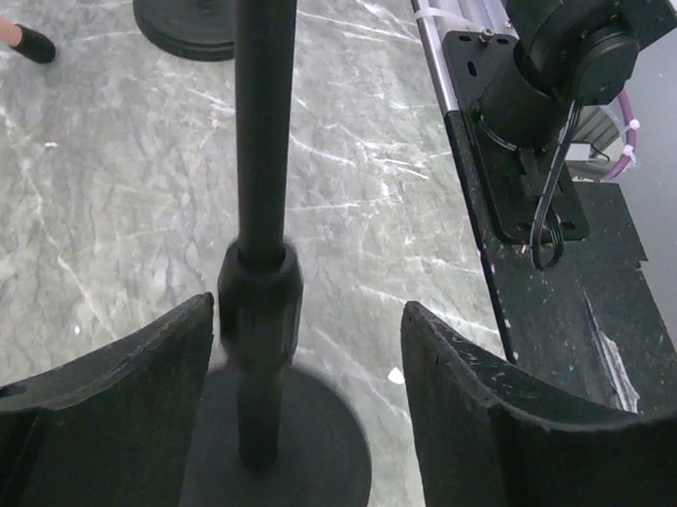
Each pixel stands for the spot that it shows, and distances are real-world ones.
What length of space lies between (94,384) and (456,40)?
1.346 ft

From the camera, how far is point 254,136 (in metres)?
0.09

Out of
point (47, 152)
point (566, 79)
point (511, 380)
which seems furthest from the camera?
point (47, 152)

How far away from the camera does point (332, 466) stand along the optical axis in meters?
0.24

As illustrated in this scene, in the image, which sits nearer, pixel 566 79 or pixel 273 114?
pixel 273 114

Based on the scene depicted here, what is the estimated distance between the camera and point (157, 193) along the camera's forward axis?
1.006 ft

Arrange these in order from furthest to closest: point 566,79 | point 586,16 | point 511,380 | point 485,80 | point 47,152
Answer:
point 485,80 → point 47,152 → point 566,79 → point 586,16 → point 511,380

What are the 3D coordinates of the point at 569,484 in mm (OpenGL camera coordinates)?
(26, -26, -55)

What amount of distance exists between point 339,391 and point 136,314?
0.405ft

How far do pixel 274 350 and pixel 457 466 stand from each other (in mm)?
61

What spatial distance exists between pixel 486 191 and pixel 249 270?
0.26m

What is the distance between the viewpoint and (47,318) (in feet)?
0.86

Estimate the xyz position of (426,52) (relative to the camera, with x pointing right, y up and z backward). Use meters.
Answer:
(0.076, 0.172, -0.414)

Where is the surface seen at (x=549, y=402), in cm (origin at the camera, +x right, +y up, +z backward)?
(3.2, -2.3, -7.3)

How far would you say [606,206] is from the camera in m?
0.36

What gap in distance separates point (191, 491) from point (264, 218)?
0.567 feet

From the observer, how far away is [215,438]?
0.23 m

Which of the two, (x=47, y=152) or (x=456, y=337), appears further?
(x=47, y=152)

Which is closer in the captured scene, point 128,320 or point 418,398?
point 418,398

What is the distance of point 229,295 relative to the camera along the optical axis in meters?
0.12

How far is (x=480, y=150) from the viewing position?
0.36 metres

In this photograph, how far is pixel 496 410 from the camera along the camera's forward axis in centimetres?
6.9

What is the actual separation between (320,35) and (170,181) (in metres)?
0.18
